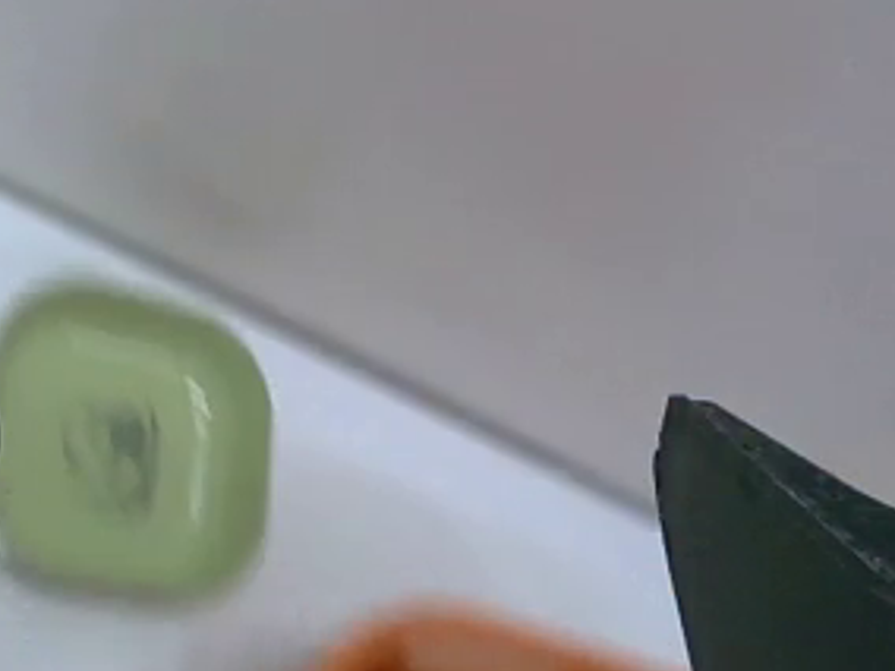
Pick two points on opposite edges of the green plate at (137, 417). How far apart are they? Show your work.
Physical span ~ 13.4 cm
Edges: (118, 590), (139, 301)
Span in the image = sqrt((139 - 118)**2 + (590 - 301)**2) = 290 px
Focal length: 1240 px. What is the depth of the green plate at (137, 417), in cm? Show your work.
Depth = focal length * physical span / span in the image = 1240 * 13.4 / 290 = 57.3 cm
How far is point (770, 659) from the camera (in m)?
0.106
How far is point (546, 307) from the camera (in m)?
0.610
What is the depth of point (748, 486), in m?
0.112
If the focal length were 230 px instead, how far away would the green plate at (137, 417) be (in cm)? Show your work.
Depth = focal length * physical span / span in the image = 230 * 13.4 / 290 = 10.6 cm
